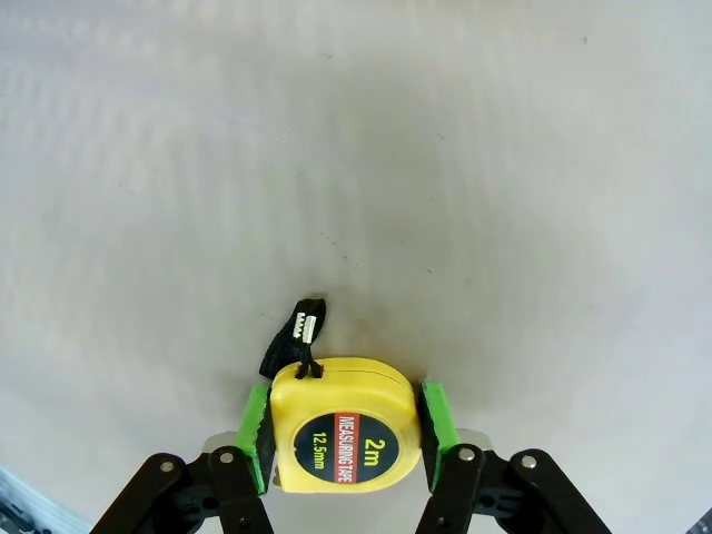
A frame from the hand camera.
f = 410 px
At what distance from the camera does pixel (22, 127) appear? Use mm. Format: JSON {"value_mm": 147}
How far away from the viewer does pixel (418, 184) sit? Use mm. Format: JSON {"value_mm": 135}
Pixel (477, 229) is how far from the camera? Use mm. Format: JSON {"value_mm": 137}
